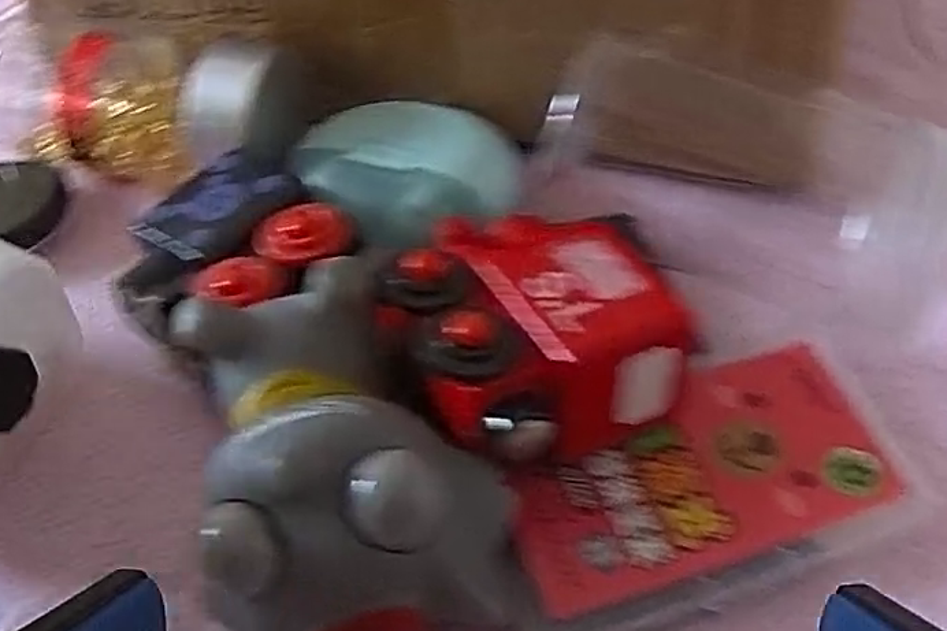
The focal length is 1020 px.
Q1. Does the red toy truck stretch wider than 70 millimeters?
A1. no

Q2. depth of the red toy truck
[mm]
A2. Close to 183 millimeters.

